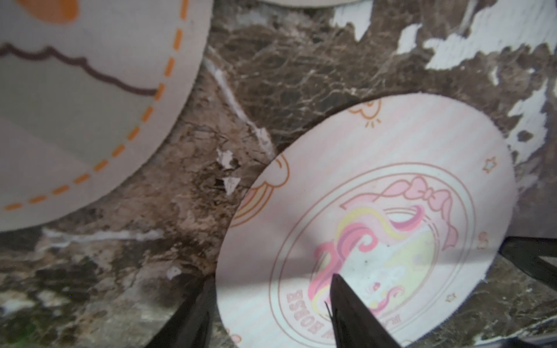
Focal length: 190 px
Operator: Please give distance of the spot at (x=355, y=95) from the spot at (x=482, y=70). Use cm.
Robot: The vector from the spot at (x=355, y=95) to the spot at (x=482, y=70) has a length of 6.0cm.
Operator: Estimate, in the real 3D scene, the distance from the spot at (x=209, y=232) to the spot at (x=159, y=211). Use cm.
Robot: A string stretched from the spot at (x=209, y=232) to the spot at (x=159, y=211) would measure 2.1cm.
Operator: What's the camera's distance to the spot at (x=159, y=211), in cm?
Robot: The range from the camera to the spot at (x=159, y=211) is 7.9cm.
